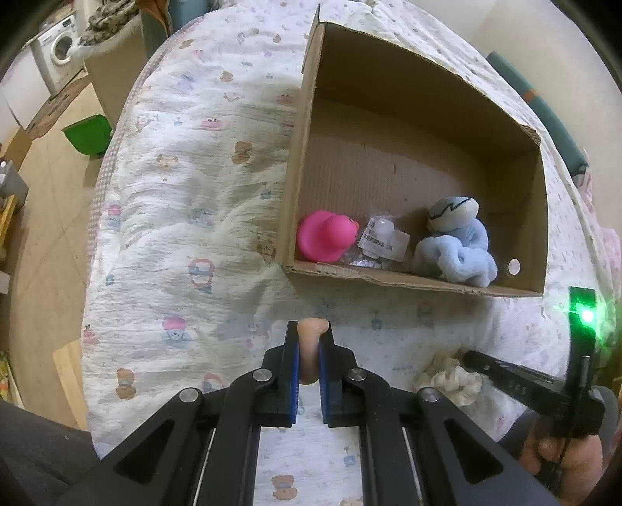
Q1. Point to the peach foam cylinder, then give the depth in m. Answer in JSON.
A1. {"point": [310, 331], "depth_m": 0.11}

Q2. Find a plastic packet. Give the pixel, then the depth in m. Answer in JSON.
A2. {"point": [383, 241], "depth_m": 0.21}

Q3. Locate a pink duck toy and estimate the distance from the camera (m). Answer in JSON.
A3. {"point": [325, 241], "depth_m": 0.19}

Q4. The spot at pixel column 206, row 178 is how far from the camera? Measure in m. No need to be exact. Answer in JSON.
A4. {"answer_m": 0.21}

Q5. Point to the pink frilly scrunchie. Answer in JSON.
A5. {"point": null}

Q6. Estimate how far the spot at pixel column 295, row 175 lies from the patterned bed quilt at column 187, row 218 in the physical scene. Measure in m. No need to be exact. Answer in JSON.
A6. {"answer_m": 0.13}

